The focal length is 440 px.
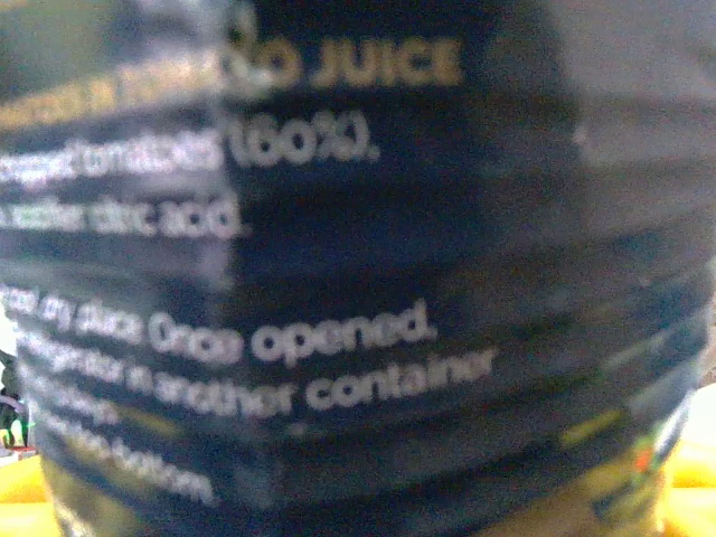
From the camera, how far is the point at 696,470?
0.07 metres

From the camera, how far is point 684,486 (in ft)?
0.23

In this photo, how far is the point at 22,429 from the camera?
0.46m

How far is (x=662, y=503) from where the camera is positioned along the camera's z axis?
0.06 metres
